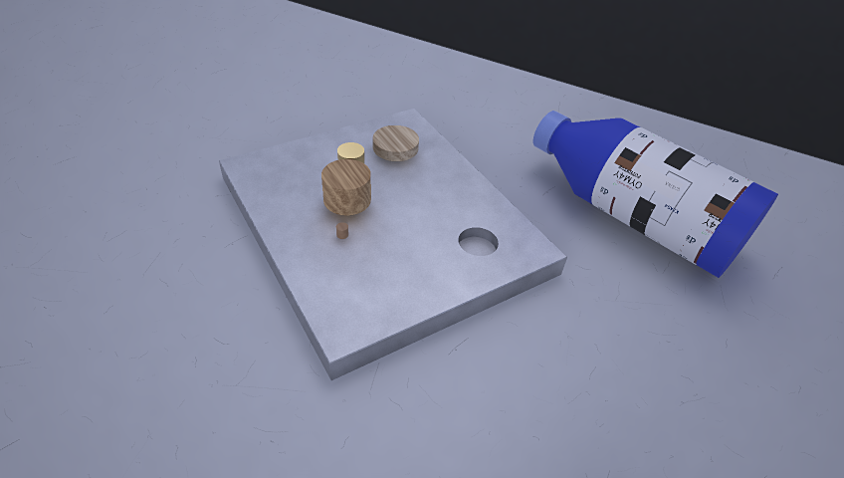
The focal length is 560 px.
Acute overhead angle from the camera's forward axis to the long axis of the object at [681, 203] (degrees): 49°
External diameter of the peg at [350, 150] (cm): 1.9 centimetres
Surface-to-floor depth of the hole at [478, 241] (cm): 0.8 centimetres
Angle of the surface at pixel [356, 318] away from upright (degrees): 90°
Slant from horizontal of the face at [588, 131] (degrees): 40°
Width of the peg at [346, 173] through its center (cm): 3.2 centimetres
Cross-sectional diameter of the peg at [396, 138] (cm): 3.4 centimetres
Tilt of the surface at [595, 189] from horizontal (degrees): 85°
